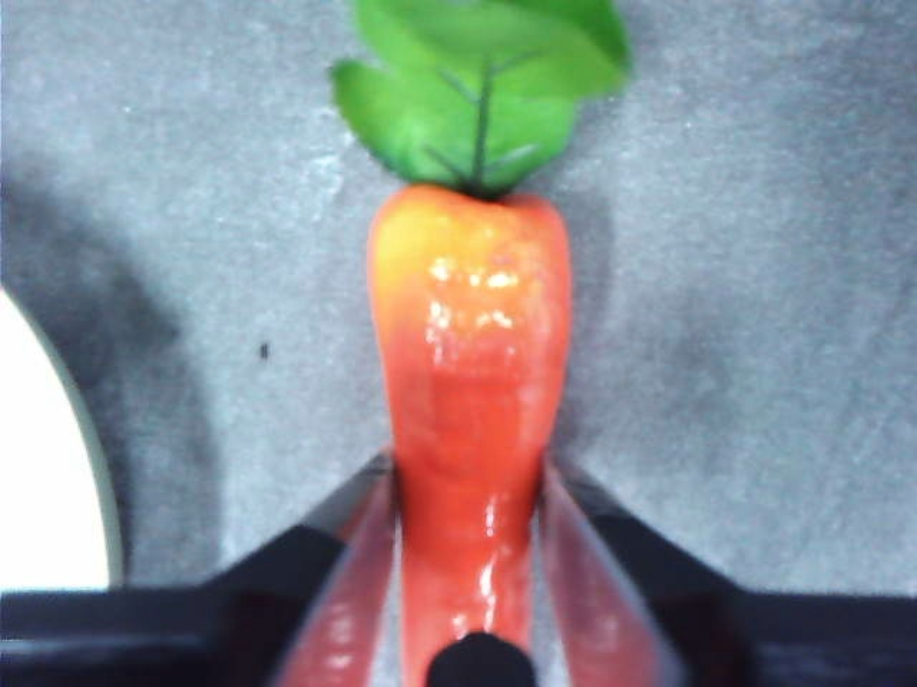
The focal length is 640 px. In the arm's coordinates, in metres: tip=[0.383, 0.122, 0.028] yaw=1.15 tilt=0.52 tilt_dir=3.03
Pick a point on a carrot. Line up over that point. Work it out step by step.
Carrot: pixel (466, 108)
Spot straight below the gripper: (469, 465)
Offset right in the image ≈ 0.001 m
Offset up in the image ≈ 0.071 m
Image right, in the arm's axes = (cos(yaw), sin(yaw)) = (cos(1.15), sin(1.15)) = (0.408, 0.913)
Image up, in the arm's axes = (-sin(yaw), cos(yaw)) = (-0.913, 0.408)
Move = offset right · image right + offset up · image up = 0.001 · (0.408, 0.913) + 0.071 · (-0.913, 0.408) = (-0.064, 0.030) m
Goal = tip + move = (0.383, 0.122) + (-0.064, 0.030) = (0.319, 0.152) m
Distance to move = √((-0.064)² + 0.030²) = 0.071 m
Lined up to begin with (within 0.02 m)? 0.071 ≥ 0.02, so no
